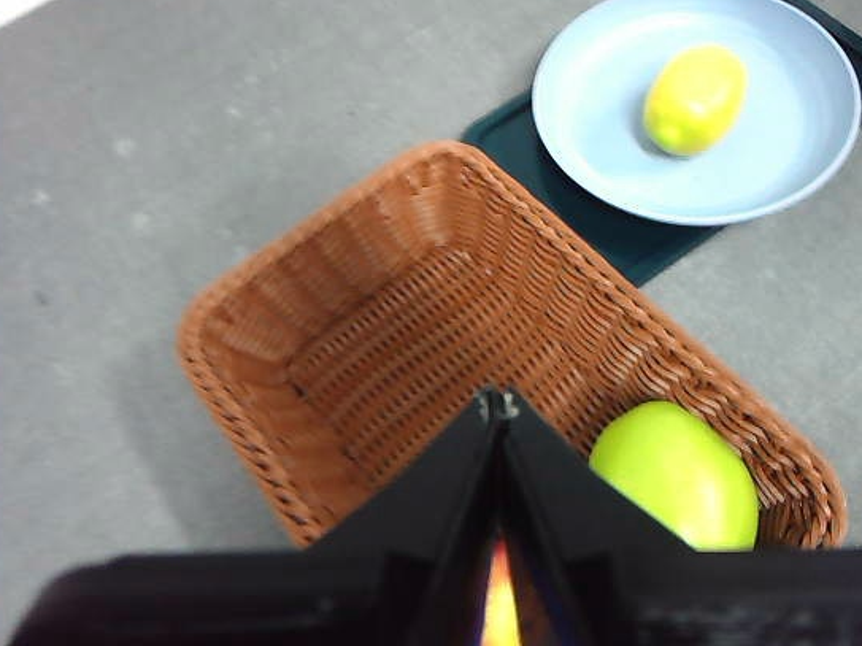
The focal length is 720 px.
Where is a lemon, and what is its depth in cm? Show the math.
Pixel: (696, 99)
Opposite edges: (658, 145), (733, 52)
Apparent size = sqrt((733 - 658)**2 + (145 - 52)**2) = 119 px
Physical size ~ 7.0 cm
Depth = focal length * physical size / apparent size = 720 * 7.0 / 119 = 42.4 cm
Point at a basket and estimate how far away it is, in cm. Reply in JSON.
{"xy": [408, 315], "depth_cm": 42.7}
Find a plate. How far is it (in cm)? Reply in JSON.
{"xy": [804, 123], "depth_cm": 46.4}
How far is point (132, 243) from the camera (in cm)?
48.7
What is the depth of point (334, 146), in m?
0.510
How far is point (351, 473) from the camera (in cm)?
37.6
